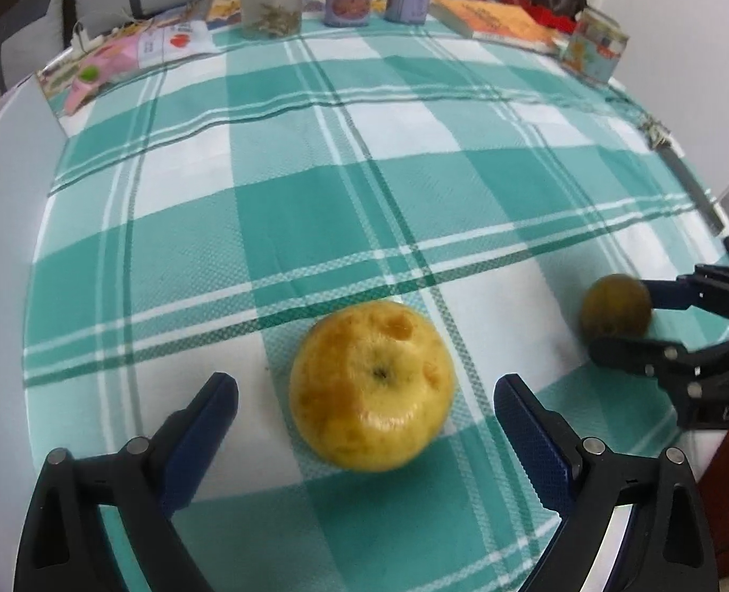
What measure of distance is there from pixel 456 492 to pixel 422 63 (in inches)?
15.31

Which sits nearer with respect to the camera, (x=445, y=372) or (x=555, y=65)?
(x=445, y=372)

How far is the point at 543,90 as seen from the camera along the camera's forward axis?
0.307 m

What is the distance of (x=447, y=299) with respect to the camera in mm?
173

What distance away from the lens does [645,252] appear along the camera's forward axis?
208 mm

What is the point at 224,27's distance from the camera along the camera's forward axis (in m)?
0.328

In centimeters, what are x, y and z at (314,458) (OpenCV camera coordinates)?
(-2.2, 7.3, 13.3)

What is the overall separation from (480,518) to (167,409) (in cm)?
16.1

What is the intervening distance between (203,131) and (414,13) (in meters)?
0.365

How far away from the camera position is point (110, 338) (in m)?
0.145

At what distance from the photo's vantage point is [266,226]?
18.3 centimetres

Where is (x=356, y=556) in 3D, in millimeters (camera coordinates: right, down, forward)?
(-4, 118, 114)

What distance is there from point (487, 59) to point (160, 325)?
45.8cm

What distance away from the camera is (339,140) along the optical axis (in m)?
0.219

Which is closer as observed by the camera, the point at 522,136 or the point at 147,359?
the point at 147,359

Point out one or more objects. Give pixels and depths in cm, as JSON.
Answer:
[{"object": "small printed box", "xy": [595, 47], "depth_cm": 29.3}, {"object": "orange book", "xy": [497, 21], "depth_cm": 36.9}, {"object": "green-and-white checked cloth", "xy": [315, 209], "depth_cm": 19.0}]

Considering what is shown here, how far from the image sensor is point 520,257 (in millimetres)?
189

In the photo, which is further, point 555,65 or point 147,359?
point 555,65
